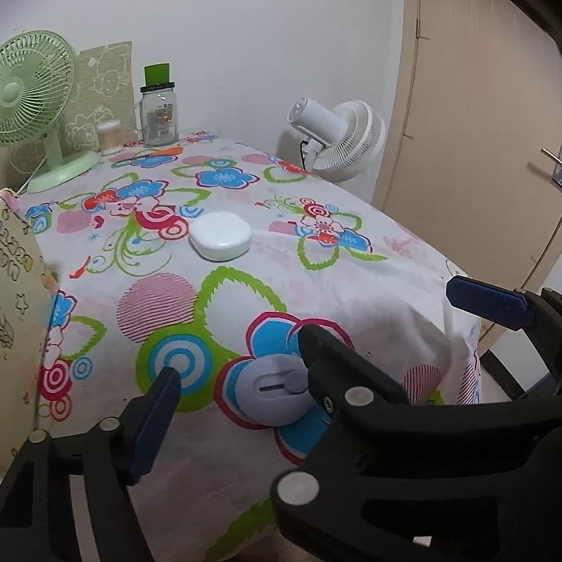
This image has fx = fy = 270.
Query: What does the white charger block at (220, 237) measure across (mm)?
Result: I'd estimate 48 mm.
